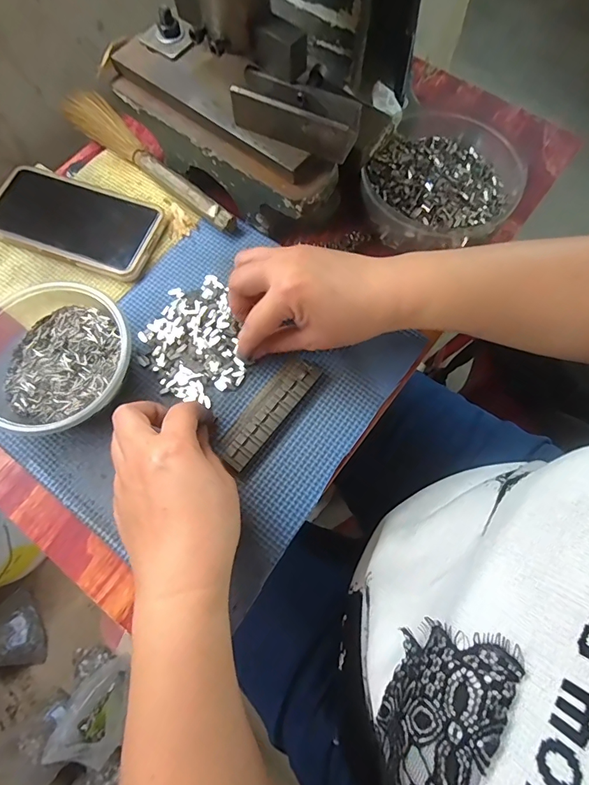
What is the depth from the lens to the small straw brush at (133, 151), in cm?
40.2
